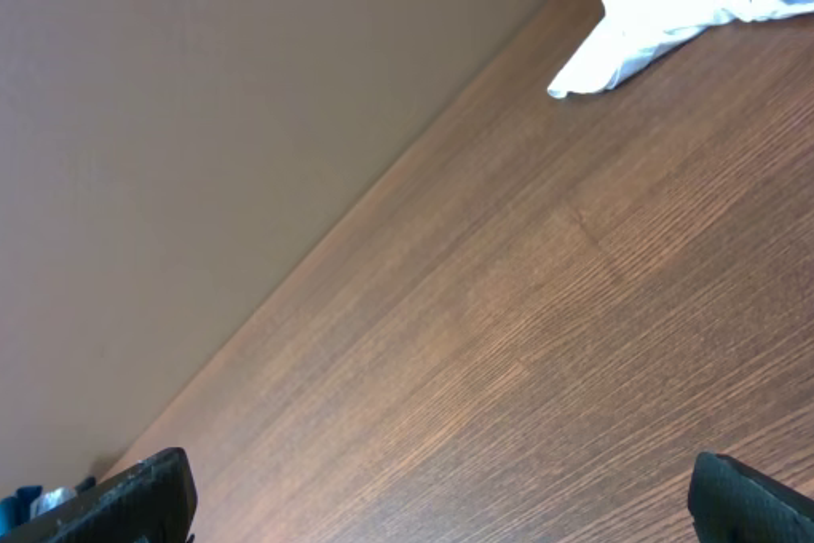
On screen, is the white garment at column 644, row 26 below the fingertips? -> No.
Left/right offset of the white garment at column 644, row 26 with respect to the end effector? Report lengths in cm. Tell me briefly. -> About 13.6 cm to the right, I think.
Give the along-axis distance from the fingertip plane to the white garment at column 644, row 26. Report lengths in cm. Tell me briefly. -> I'd say 34.7 cm.
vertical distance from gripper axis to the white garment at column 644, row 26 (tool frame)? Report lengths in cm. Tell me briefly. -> Just 8.8 cm up.
